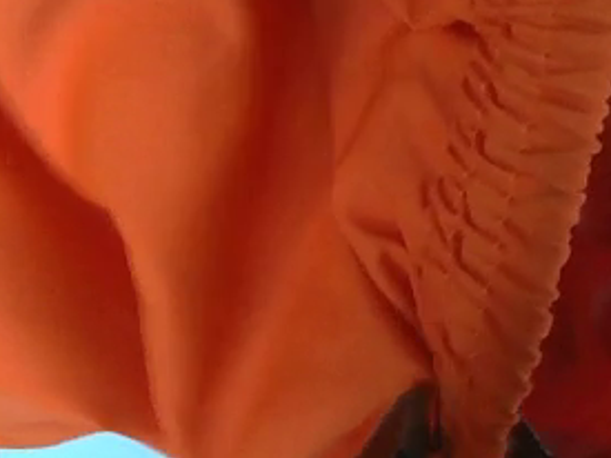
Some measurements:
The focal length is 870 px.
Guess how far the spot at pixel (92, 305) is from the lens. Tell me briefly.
The spot at pixel (92, 305) sits about 18.5 cm away.
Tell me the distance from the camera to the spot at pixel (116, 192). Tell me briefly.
Estimated at 17.4 cm.
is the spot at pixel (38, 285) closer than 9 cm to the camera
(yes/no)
No
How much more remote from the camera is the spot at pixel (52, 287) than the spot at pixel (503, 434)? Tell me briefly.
The spot at pixel (52, 287) is farther by 6.9 cm.
